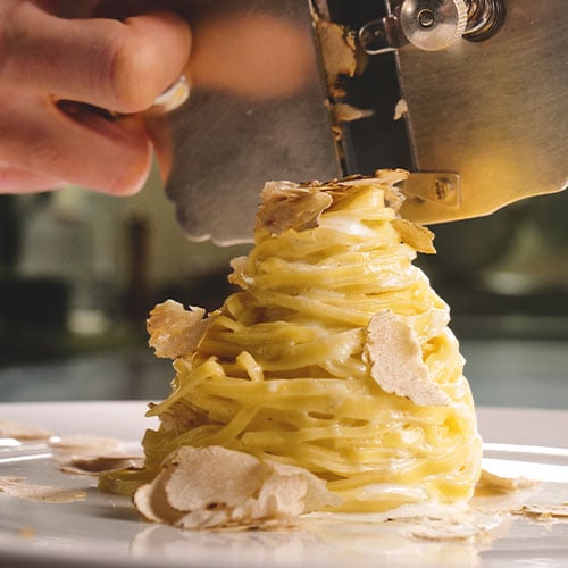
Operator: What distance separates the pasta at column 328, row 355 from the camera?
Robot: approximately 40.9cm
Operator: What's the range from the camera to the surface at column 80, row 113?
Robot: approximately 52.6cm
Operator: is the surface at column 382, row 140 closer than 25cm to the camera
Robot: no
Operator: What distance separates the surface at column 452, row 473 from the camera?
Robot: approximately 42.1cm
